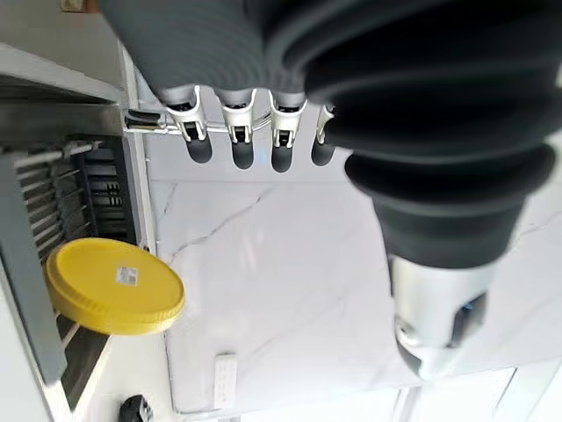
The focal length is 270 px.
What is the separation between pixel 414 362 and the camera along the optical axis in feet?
0.40

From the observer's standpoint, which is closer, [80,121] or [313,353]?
[80,121]

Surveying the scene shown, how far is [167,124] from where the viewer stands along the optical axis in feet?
1.58

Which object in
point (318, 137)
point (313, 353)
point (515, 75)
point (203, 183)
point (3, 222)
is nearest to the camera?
point (515, 75)

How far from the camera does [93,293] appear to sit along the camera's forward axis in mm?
322

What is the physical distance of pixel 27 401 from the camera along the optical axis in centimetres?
20.0

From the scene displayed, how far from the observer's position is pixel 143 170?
60.0 centimetres

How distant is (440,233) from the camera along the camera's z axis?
61mm

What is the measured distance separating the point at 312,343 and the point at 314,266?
0.30 m

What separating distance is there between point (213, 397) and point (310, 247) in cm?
60.3

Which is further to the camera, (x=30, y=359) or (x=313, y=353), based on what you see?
(x=313, y=353)

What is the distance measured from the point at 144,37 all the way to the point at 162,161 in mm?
622

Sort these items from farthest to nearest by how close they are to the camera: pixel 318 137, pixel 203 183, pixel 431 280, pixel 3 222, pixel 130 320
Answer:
pixel 203 183
pixel 130 320
pixel 3 222
pixel 318 137
pixel 431 280

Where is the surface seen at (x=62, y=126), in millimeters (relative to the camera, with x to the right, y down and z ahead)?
(-330, -147, 402)

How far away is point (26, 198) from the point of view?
1.047ft

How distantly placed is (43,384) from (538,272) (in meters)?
1.44

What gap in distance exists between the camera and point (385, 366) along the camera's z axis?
3.422 feet

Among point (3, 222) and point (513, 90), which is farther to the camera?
point (3, 222)

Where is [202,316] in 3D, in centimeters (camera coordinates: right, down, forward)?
(-24.3, 26.8, 79.4)

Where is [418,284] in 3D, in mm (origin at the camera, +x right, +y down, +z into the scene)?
(36, 16, 73)

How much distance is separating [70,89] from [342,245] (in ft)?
2.27

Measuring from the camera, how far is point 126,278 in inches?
15.04

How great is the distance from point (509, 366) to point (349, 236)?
112.5cm
